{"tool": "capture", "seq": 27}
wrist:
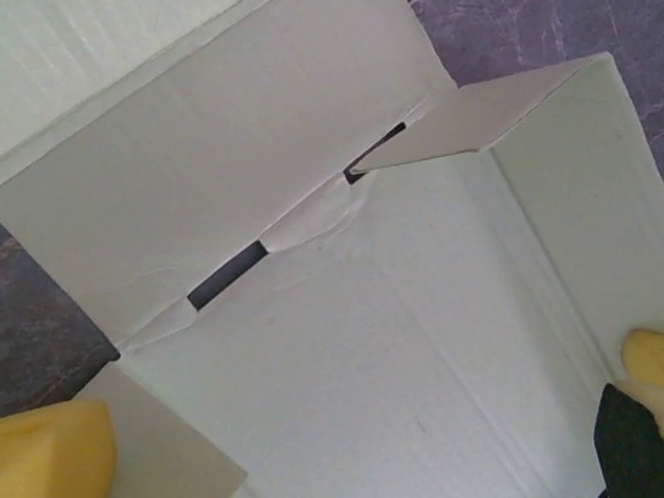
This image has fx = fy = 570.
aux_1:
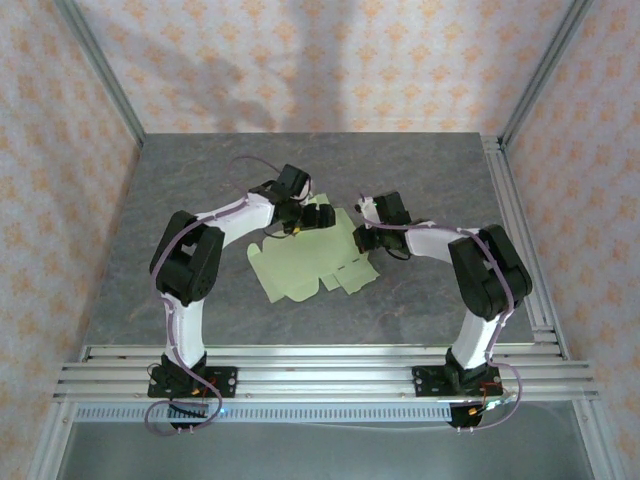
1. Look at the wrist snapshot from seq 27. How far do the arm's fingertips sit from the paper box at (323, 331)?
4.7 cm
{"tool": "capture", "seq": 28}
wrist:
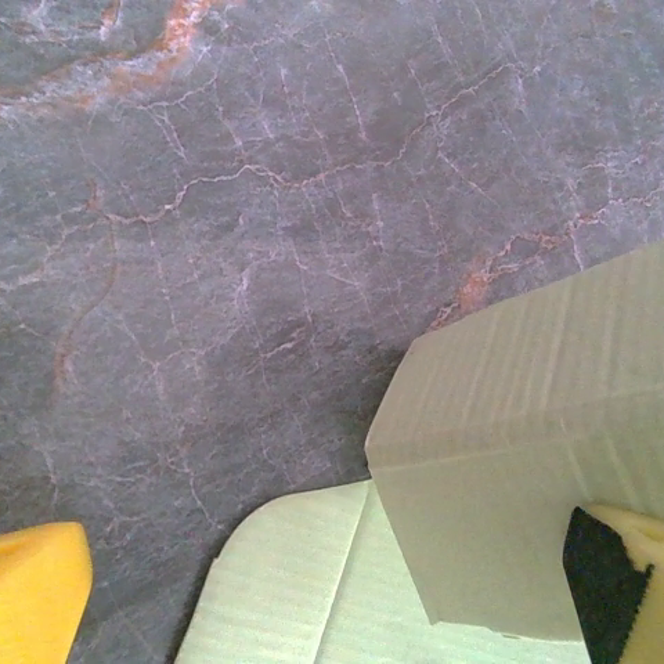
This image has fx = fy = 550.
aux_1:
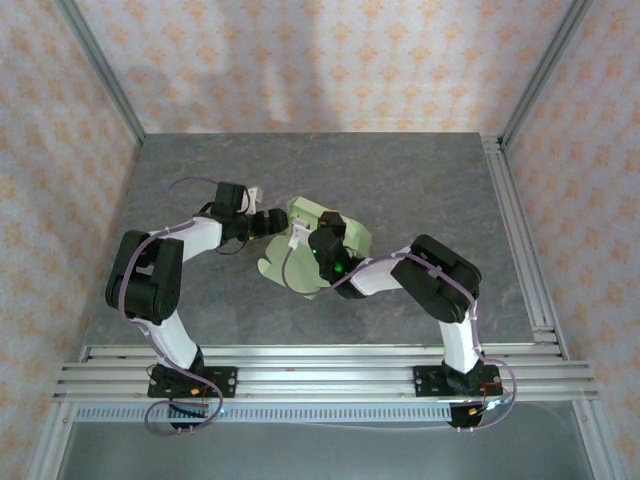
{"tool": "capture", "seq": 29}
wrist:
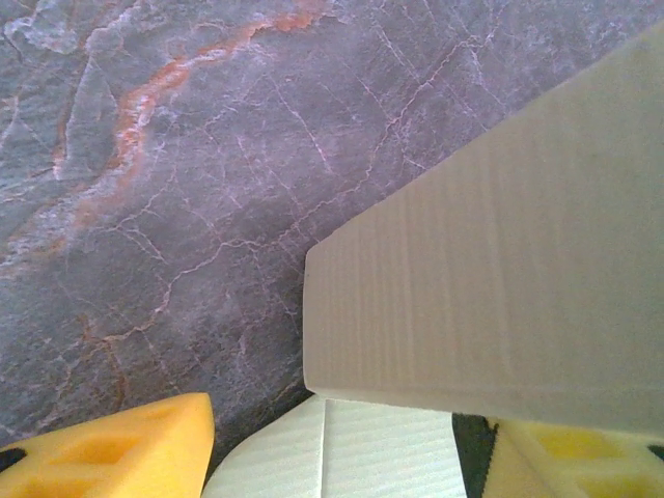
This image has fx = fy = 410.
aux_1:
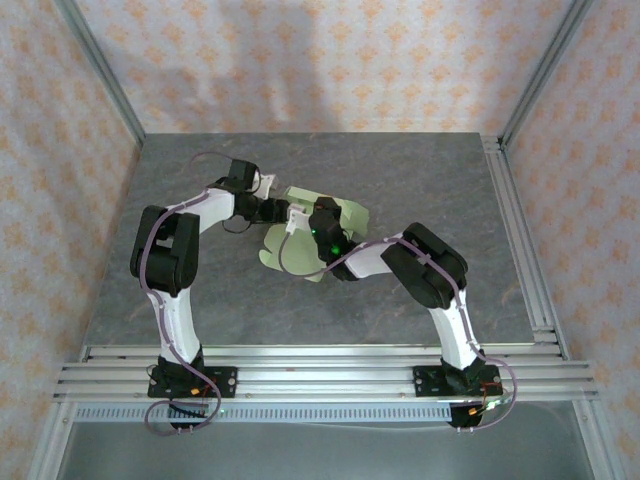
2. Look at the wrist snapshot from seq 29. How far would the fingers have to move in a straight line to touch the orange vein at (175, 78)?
9.1 cm
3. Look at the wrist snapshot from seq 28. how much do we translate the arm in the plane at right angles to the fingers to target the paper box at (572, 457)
right: 4.1 cm; up: 1.5 cm
